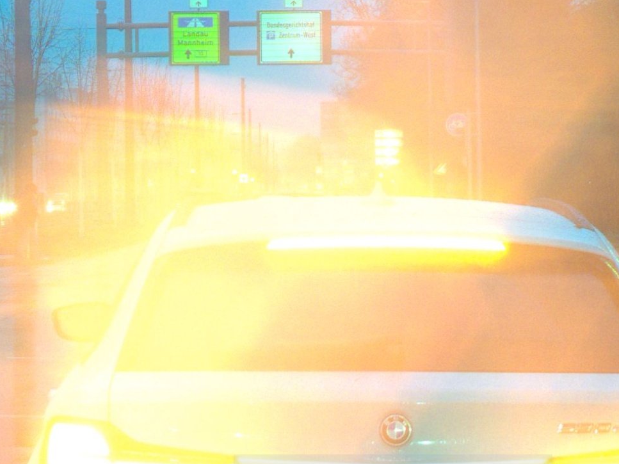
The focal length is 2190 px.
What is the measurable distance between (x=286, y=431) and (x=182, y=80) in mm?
64795

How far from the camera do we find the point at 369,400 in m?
4.89

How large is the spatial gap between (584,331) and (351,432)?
56 cm

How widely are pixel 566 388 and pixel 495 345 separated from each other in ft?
0.61

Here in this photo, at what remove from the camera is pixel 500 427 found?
487 centimetres

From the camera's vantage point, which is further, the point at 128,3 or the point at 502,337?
the point at 128,3

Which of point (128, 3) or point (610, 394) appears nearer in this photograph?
point (610, 394)

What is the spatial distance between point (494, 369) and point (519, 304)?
0.16 m

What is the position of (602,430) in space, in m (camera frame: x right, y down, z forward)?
(0.65, 0.44, 4.90)

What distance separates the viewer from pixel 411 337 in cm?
492

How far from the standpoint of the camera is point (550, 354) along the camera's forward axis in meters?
4.88

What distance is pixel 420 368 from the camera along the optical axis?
4904 millimetres

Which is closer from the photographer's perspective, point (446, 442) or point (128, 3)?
point (446, 442)

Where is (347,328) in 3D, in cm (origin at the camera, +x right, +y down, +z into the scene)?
(9, 22, 493)

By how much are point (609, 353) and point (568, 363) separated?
113mm

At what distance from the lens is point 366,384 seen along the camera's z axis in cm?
488

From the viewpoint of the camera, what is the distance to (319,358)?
4.89 m

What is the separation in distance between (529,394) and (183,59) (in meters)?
64.8

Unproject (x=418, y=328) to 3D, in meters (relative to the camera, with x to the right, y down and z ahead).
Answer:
(0.24, 0.21, 4.90)

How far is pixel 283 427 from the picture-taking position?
488 cm

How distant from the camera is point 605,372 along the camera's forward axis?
4.92m
